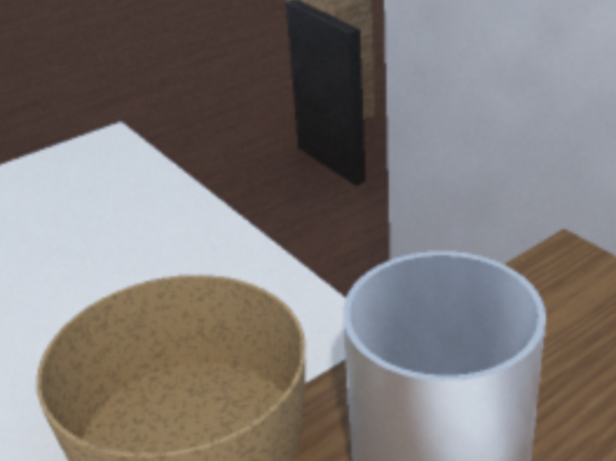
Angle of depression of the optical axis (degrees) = 35°
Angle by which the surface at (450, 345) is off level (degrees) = 90°
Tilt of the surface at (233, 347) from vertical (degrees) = 8°
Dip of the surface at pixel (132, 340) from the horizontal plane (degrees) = 83°
